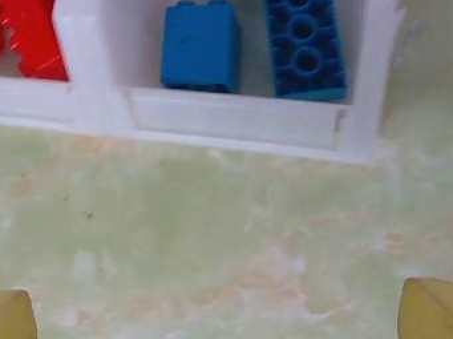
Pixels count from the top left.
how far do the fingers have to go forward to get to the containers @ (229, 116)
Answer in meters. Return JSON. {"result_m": 0.130}
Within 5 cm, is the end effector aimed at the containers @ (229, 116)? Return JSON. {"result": true}
